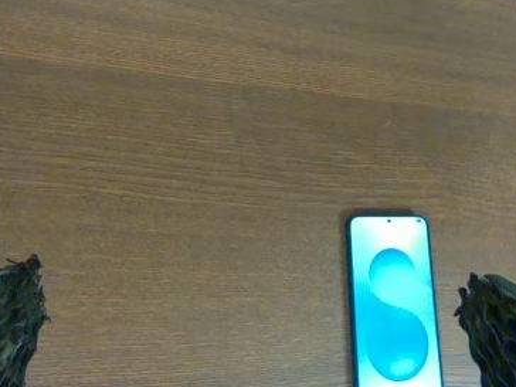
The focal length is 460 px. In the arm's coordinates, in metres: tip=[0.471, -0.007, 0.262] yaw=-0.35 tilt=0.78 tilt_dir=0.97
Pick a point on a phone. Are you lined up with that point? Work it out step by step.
Phone: pixel (389, 237)
Going straight down, the gripper lands at: (174, 278)
Offset right in the picture ≈ 0.177 m
Offset up in the picture ≈ 0.034 m
Picture right, in the arm's axes = (cos(yaw), sin(yaw)) = (cos(-0.35), sin(-0.35)) = (0.939, -0.343)
Picture up, in the arm's axes = (-sin(yaw), cos(yaw)) = (0.343, 0.939)
Move = offset right · picture right + offset up · picture up = 0.177 · (0.939, -0.343) + 0.034 · (0.343, 0.939) = (0.178, -0.029) m
Goal = tip + move = (0.471, -0.007) + (0.178, -0.029) = (0.649, -0.036) m
Distance to move = √(0.178² + (-0.029)²) = 0.180 m
Lined up (within 0.02 m)? 0.180 ≥ 0.02, so no
